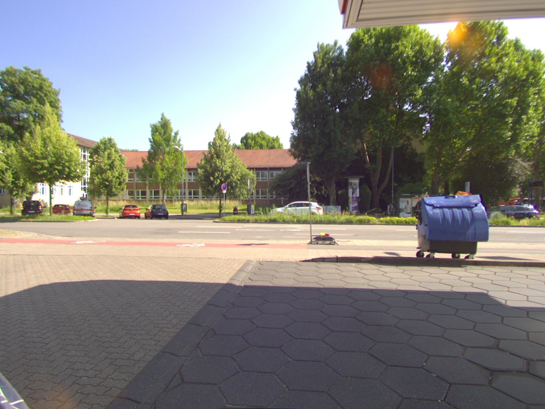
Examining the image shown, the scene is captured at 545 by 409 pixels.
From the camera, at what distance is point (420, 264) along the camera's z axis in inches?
307

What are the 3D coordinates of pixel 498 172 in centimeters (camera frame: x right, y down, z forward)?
(2528, -344, 3916)

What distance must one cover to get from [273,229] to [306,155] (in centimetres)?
1842

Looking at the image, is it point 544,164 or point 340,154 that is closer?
point 340,154

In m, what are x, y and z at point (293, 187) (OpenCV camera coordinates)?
(2.73, -2.17, 44.88)

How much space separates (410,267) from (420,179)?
3988 centimetres

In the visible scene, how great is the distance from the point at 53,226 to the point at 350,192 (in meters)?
29.4

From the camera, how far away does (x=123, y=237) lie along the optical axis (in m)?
18.0

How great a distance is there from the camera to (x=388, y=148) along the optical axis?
37.3 meters

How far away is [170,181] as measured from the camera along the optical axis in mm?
50171

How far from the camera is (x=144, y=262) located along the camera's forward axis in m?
8.52

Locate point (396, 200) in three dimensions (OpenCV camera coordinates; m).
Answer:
(14.31, -0.41, 39.73)

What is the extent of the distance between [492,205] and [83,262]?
45.3m

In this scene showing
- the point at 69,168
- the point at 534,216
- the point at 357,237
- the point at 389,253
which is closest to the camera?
the point at 389,253

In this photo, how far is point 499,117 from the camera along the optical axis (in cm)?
3610

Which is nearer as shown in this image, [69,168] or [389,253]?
[389,253]

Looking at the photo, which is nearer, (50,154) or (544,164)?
(50,154)

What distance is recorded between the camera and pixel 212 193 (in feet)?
104

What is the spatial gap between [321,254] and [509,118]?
35009 mm

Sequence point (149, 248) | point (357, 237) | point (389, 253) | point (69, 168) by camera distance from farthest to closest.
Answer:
1. point (69, 168)
2. point (357, 237)
3. point (149, 248)
4. point (389, 253)

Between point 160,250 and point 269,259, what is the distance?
4.74m

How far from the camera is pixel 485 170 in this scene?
4035cm

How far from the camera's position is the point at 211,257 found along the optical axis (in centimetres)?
974
